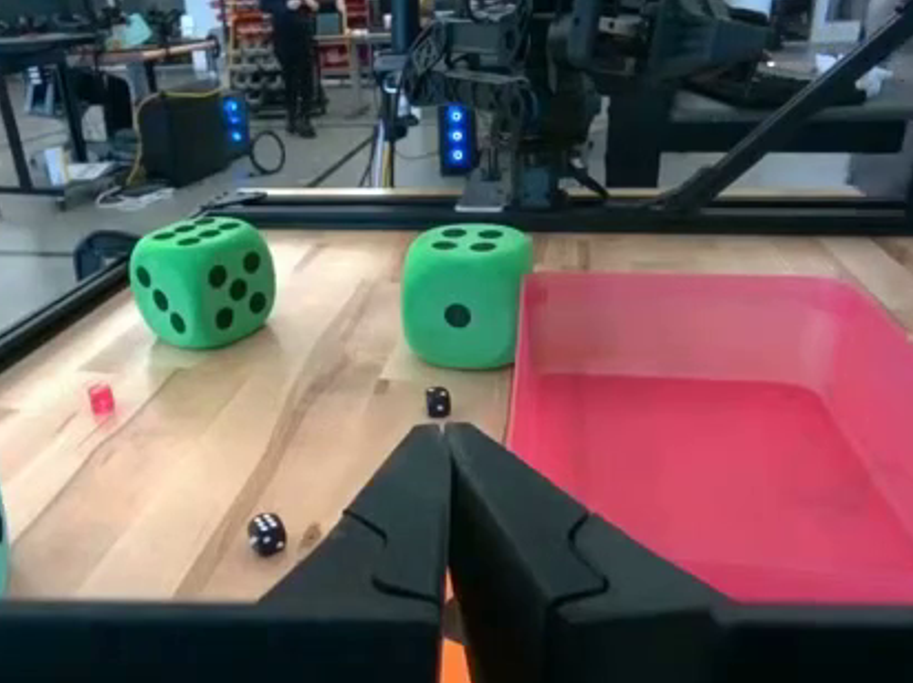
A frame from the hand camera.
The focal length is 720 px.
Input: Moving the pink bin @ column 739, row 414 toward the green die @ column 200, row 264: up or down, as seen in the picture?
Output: Up.
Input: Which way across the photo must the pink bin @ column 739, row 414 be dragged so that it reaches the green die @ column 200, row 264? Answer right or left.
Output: Left.
